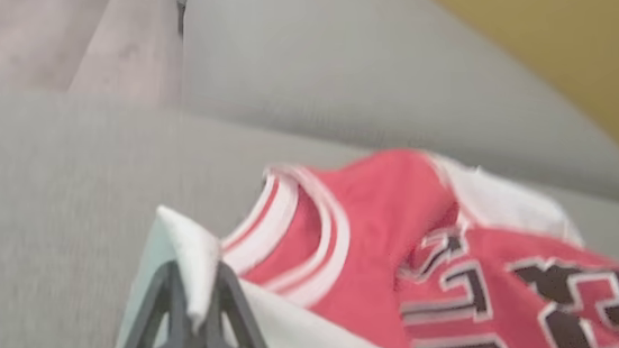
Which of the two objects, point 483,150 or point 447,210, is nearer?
point 447,210

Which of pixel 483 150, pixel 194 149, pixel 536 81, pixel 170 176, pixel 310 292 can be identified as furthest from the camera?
pixel 536 81

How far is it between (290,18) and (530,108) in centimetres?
34.2

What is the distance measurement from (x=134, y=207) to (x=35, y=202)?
51 mm

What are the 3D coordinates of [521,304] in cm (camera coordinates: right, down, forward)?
(9.4, 6.0, 26.7)

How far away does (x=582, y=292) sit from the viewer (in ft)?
0.898

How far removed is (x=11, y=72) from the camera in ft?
3.927

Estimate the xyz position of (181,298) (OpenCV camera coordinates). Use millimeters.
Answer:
(-21, 20, 88)

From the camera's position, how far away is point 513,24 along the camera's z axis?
1232 mm

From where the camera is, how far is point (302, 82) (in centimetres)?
65.2

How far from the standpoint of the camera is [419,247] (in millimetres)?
296

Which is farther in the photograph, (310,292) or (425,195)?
(425,195)

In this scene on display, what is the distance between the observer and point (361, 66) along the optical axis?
28.13 inches

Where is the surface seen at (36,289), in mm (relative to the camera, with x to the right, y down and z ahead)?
(-115, 48, 213)

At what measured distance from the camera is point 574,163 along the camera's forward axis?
0.727 m

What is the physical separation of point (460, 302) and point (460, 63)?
2.032 feet

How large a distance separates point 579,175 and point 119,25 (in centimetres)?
139.5

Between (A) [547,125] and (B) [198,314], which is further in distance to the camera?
(A) [547,125]

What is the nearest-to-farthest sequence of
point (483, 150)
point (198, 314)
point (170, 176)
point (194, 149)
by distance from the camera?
point (198, 314) < point (170, 176) < point (194, 149) < point (483, 150)

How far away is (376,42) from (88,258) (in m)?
0.641

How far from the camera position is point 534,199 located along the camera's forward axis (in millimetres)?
380

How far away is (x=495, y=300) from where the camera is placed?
0.884 ft

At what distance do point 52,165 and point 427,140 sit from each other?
0.452 metres
